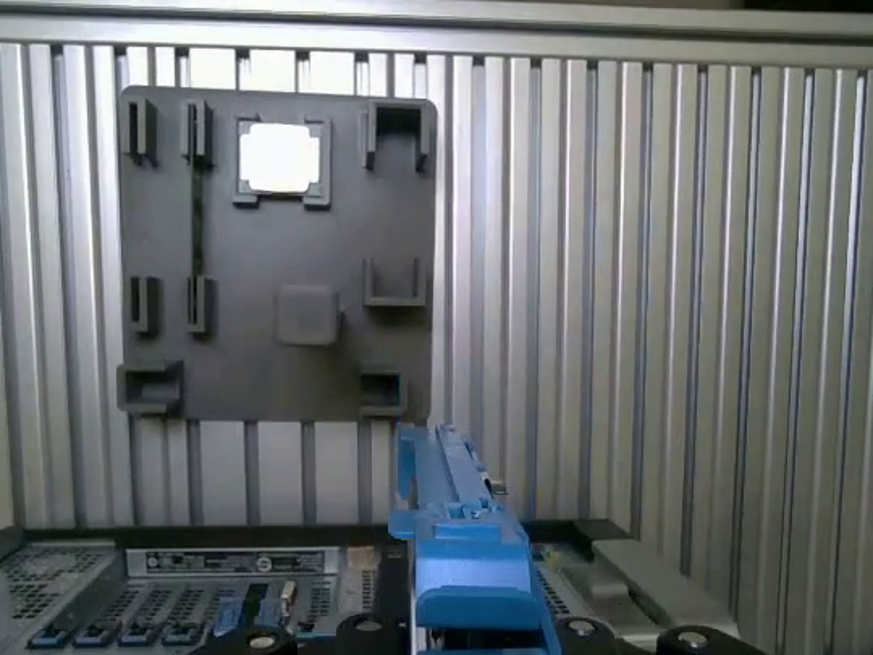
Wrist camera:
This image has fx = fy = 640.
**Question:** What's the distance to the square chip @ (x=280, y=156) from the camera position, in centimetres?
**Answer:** 41.8

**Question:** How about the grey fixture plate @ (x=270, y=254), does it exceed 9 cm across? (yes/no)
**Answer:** yes

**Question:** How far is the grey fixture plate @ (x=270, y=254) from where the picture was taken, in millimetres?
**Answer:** 432

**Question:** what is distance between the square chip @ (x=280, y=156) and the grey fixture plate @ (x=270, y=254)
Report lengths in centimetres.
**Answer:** 6.4

